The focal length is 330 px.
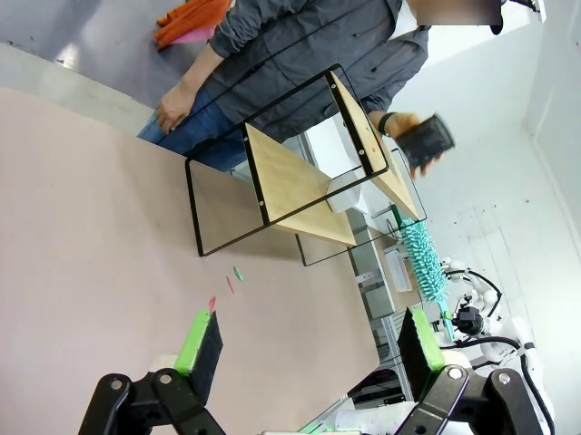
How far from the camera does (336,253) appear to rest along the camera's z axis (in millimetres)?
1206

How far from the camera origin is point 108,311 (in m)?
0.39

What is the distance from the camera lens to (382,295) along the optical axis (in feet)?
7.21

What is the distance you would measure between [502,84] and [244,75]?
3.28 meters

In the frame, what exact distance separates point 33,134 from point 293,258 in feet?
2.33

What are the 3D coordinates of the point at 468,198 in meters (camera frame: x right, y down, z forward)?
(2.145, -0.455, 3.700)

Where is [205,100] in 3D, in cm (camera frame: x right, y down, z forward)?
(-22.0, -32.3, 72.2)

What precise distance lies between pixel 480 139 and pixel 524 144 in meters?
0.61

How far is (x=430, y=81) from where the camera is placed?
259.8cm

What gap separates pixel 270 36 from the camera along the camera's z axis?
612 millimetres

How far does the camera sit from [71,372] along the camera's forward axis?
30.7 centimetres

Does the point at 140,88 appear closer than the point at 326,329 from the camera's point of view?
No

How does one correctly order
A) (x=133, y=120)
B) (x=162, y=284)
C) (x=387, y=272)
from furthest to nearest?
(x=387, y=272), (x=133, y=120), (x=162, y=284)

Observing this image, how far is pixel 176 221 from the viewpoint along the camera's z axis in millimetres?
584

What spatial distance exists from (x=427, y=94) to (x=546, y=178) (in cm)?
197.8

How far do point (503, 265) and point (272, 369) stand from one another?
3634mm

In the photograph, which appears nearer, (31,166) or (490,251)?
(31,166)

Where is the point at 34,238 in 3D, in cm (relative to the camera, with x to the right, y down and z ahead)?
(-34.2, 0.6, 33.0)

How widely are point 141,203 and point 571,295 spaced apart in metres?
4.12

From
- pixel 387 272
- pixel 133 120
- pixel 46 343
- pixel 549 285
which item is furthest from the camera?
pixel 549 285

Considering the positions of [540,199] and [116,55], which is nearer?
[116,55]

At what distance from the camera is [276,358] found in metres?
0.67

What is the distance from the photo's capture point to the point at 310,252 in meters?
1.02
